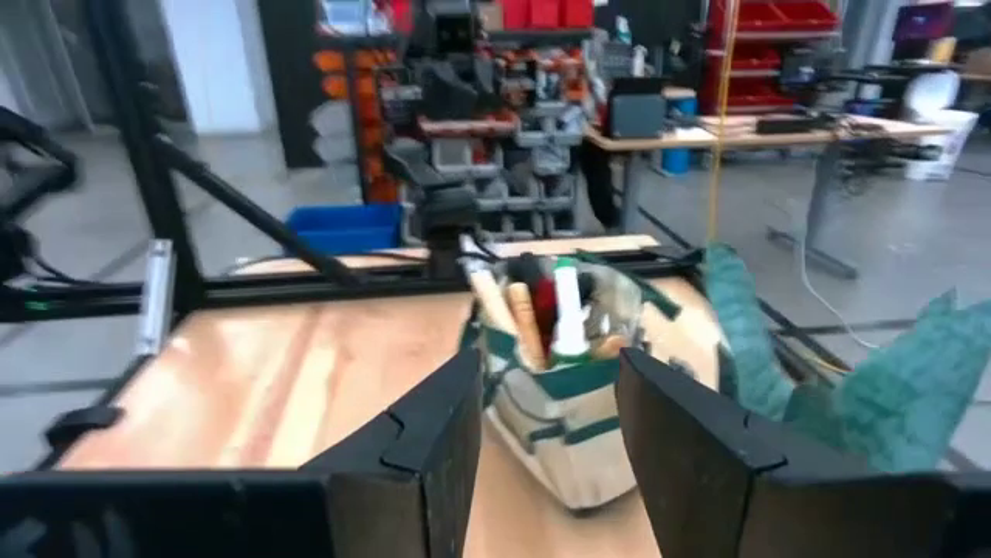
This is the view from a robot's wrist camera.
Q: if the hand moves 0.2m straight ahead, does it still fall short of the wooden handle at [521, 304]
A) No B) Yes
A: B)
Q: Follow the gripper's pointing line: does it get within 0.043m of the wooden handle at [521, 304]?
A) Yes B) No
A: B)
